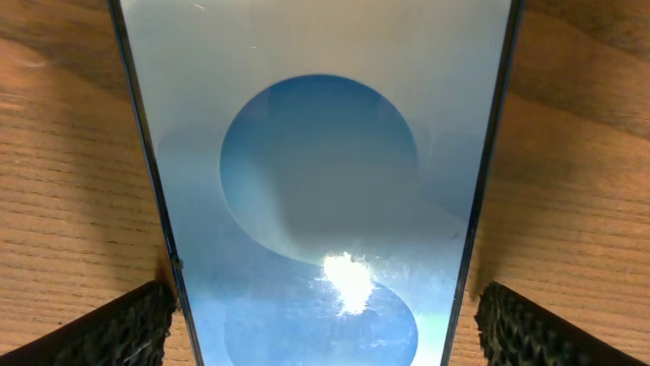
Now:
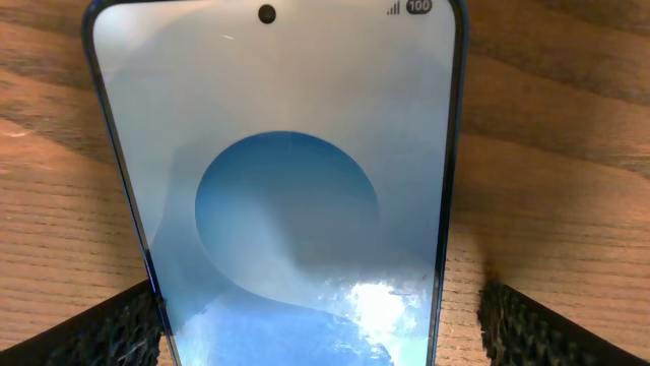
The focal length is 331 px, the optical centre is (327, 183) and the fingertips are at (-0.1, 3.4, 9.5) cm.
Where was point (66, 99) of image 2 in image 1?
[98, 26]
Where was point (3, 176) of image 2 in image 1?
[15, 112]
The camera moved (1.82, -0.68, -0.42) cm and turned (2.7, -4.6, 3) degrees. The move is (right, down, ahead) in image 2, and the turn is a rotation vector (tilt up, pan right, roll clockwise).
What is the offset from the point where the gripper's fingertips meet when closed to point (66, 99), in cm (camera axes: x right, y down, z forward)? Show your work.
In image 1: (98, 26)
Lens distortion: small
Corrected for the turn = (98, 26) rotated by (-2.7, 4.6, -3) degrees = (132, 63)
Parallax in x = 132 - 66 = 66 px
Pixels from centre = 132 - 327 = -195 px
Depth = (focal length * move right - pixels from centre * move ahead) / parallax = (331 * 1.82 - (-195) * (-0.42)) / 66 = (602.42 - 81.9) / 66 = 520.52 / 66 = 7.9 cm
Right of the camera = (x - centre x) * depth / focal length = (66 - 327) * 7.9 / 331 = -6.2 cm
Down from the camera = (y - centre y) * depth / focal length = (99 - 183) * 7.9 / 331 = -2.0 cm
From the fingertips = (right, down, depth) - fingertips = (-6.2, -2.0, 7.9) - (-0.1, 3.4, 9.5) = (-6.1, -5.4, -1.6) cm
Would the fingertips close on that exact spot? no
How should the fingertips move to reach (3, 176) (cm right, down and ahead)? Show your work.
In image 1: (15, 112)
Lens distortion: small
Corrected for the turn = (15, 112) rotated by (-2.7, 4.6, -3) degrees = (61, 147)
Parallax in x = 61 - 3 = 58 px
Pixels from centre = 61 - 327 = -266 px
Depth = (focal length * move right - pixels from centre * move ahead) / parallax = (331 * 1.82 - (-266) * (-0.42)) / 58 = (602.42 - 111.72) / 58 = 490.7 / 58 = 8.5 cm
Right of the camera = (x - centre x) * depth / focal length = (3 - 327) * 8.5 / 331 = -8.3 cm
Down from the camera = (y - centre y) * depth / focal length = (176 - 183) * 8.5 / 331 = -0.2 cm
From the fingertips = (right, down, depth) - fingertips = (-8.3, -0.2, 8.5) - (-0.1, 3.4, 9.5) = (-8.2, -3.6, -1.0) cm
Would the fingertips close on that exact spot? no
